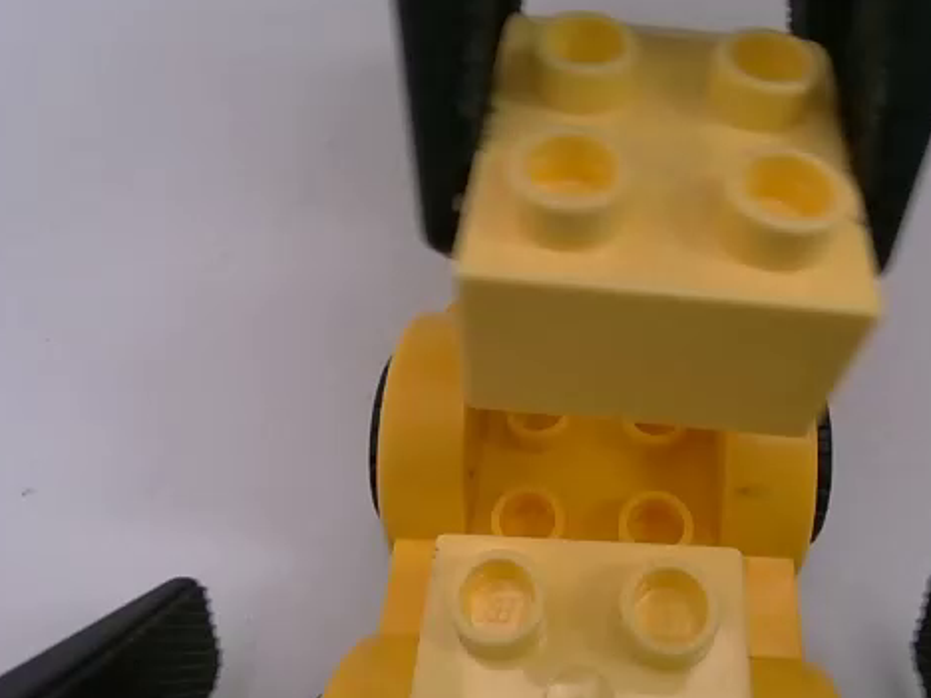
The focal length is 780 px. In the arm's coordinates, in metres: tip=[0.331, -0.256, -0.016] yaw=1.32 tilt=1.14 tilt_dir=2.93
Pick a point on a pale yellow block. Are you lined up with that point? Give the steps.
Pale yellow block: pixel (581, 649)
Where the gripper would land if lowered straight down: (567, 617)
Gap right in the image ≈ 0.002 m
Gap up in the image ≈ -0.009 m
Image right, in the arm's axes = (cos(yaw), sin(yaw)) = (cos(1.32), sin(1.32)) = (0.248, 0.969)
Image up, in the arm's axes = (-sin(yaw), cos(yaw)) = (-0.969, 0.248)
Move = gap right × image right + gap up × image up = 0.002 × (0.248, 0.969) + (-0.009) × (-0.969, 0.248) = (0.009, 0.000) m
Goal = tip + move = (0.331, -0.256) + (0.009, 0.000) = (0.340, -0.256) m
Length of the move = √(0.009² + 0.000²) = 0.009 m
Lined up (within 0.02 m)? 0.009 < 0.02, so yes
